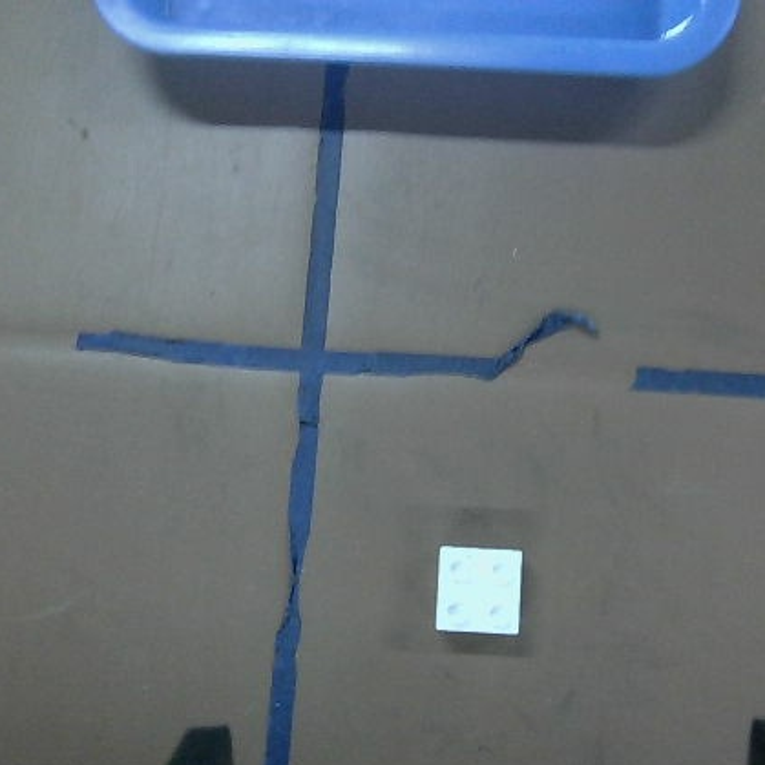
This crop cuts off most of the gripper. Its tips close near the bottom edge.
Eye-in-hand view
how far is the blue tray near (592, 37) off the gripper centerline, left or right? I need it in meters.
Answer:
0.061 meters to the right.
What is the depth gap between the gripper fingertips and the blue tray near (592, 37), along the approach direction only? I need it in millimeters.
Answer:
~229 millimeters.
